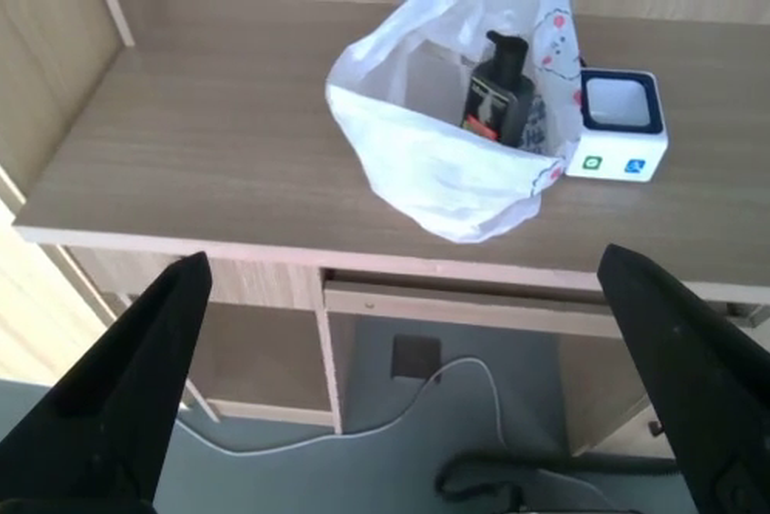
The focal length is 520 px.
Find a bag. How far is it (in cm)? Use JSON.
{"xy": [464, 183], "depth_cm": 47.2}
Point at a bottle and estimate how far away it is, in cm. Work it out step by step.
Location: (501, 90)
Edge pixels: (470, 80), (533, 97)
Size in pixels = sqrt((533 - 470)**2 + (97 - 80)**2) = 65 px
True size ~ 6.4 cm
Distance = focal length * true size / size in pixels = 520 * 6.4 / 65 = 51.2 cm
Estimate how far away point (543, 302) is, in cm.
58.2
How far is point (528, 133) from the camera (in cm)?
58.4
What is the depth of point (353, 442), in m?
1.11
